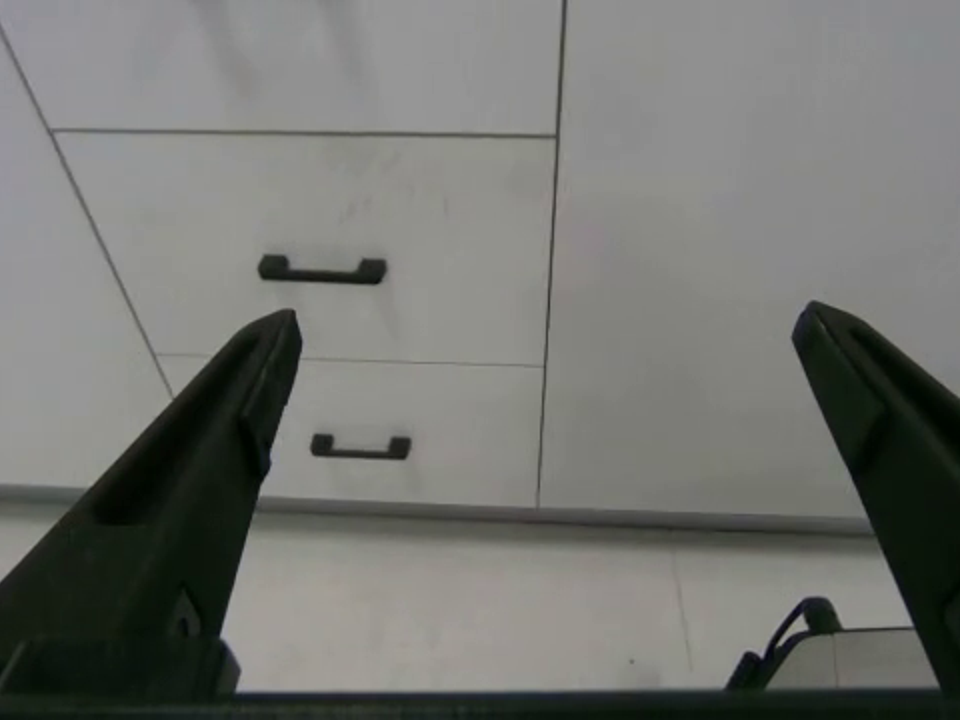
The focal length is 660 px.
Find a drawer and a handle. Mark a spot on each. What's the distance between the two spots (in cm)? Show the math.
Drawer: at (203, 201), depth: about 50.4 cm
Handle: at (275, 263), depth: about 52.2 cm
Offset across the image: about 6.7 cm
Depth offset = 52.2 - 50.4 = 1.8 cm
Straight-line distance = sqrt(offset across the image^2 + depth offset^2) = sqrt(6.7^2 + 1.8^2) = 6.9 cm
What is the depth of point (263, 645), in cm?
72.2
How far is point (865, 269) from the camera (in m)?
0.506
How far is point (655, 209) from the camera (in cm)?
48.2
